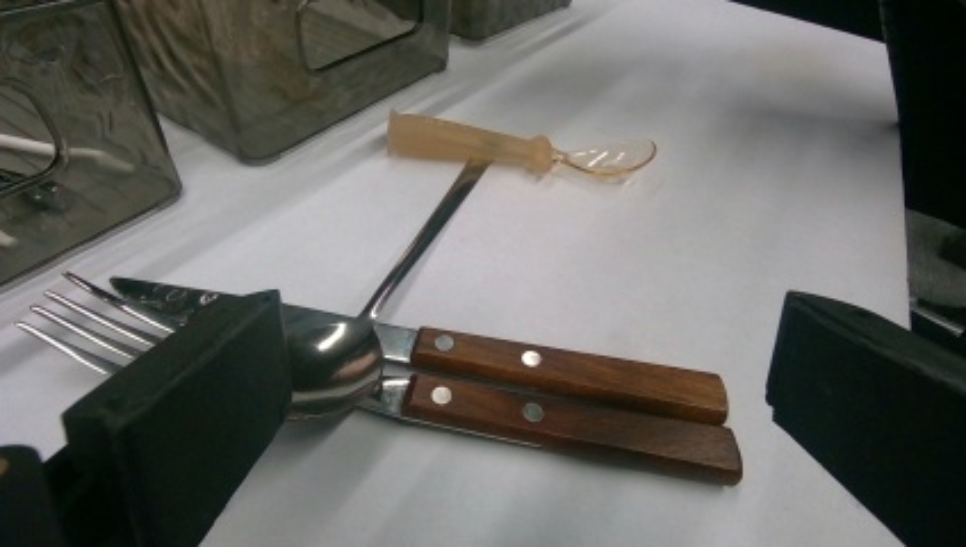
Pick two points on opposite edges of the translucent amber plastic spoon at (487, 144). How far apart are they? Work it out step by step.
Actual span ≈ 13.6 cm
Opposite edges: (387, 133), (648, 162)
Apparent span = √((648 − 387)² + (162 − 133)²) = 263 px
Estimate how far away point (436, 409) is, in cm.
13.9
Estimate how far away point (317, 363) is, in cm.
12.8
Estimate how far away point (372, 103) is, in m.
0.263
